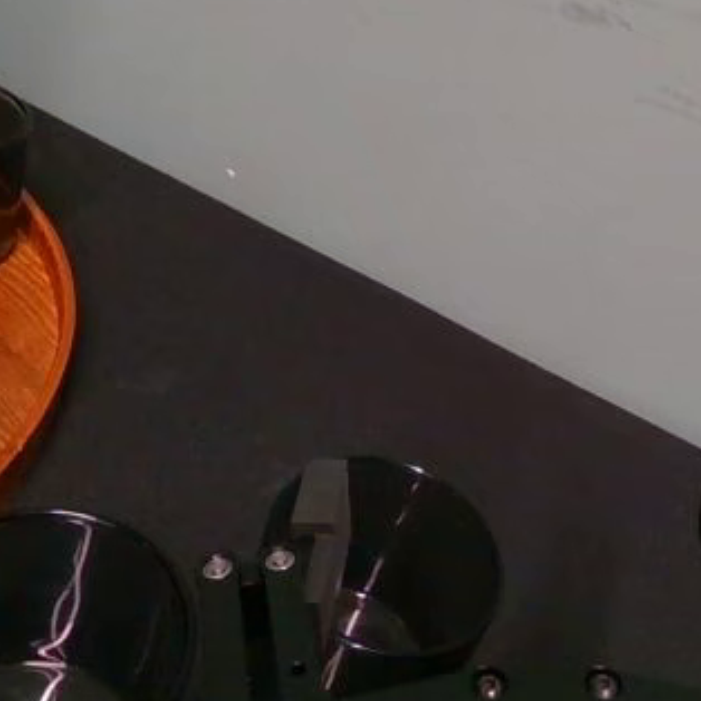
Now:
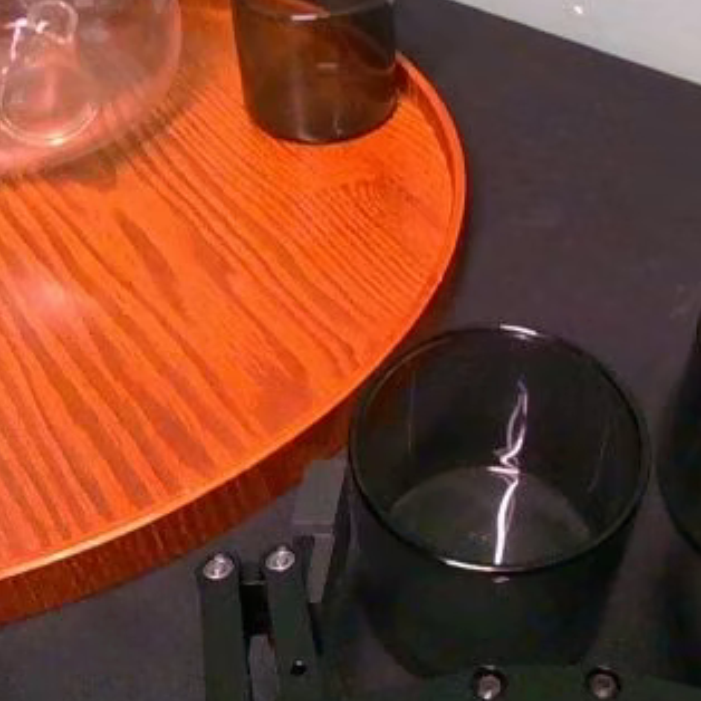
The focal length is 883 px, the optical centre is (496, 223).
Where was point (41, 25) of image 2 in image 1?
out of view
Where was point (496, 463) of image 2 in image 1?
[35, 656]
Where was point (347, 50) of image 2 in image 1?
out of view
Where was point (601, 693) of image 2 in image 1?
on the gripper
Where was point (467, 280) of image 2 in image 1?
[56, 446]
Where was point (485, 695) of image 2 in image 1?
on the gripper
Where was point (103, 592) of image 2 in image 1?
out of view
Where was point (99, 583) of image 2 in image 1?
out of view
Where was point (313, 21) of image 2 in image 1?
out of view
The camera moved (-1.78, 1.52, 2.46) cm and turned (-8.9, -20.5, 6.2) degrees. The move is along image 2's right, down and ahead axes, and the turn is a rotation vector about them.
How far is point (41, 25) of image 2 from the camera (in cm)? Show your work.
Match in image 1: out of view, so can't triangulate
Depth ~ 30.4 cm
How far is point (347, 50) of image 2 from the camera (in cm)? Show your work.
Match in image 1: out of view, so can't triangulate
Depth ~ 34.2 cm
